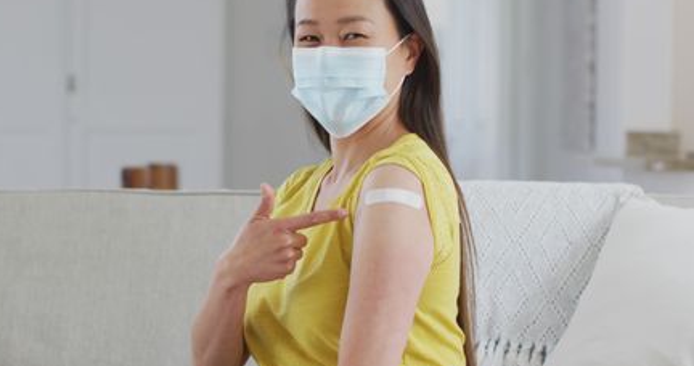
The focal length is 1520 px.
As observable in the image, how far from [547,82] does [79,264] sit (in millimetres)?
5883

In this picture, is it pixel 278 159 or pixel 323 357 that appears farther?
pixel 278 159

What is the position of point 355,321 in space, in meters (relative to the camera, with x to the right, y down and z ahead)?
(0.01, 0.13, 1.41)

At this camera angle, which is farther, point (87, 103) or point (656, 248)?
point (87, 103)

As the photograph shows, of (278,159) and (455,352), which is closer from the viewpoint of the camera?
(455,352)

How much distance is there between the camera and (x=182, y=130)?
7.18 metres

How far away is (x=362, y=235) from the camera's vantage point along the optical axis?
144 cm

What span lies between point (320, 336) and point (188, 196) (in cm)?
96

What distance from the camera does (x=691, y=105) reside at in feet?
18.7

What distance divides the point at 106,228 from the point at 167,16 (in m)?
4.86

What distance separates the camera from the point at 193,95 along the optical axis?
283 inches

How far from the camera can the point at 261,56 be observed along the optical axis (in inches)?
299

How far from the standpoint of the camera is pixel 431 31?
5.20ft

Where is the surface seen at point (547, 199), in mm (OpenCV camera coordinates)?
(312, 26, 2391)

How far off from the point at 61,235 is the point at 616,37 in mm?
4135

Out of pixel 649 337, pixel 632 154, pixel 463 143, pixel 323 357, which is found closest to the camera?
pixel 323 357

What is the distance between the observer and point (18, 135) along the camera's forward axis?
7.17m

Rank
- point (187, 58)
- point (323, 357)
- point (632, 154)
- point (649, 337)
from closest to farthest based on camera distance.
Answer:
point (323, 357)
point (649, 337)
point (632, 154)
point (187, 58)

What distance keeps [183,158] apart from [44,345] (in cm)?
484

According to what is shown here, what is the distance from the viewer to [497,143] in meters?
8.45

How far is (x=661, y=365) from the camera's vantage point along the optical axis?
81.1 inches

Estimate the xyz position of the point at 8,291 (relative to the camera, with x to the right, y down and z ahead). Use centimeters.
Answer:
(-53, 17, 239)

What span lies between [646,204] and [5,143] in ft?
17.3
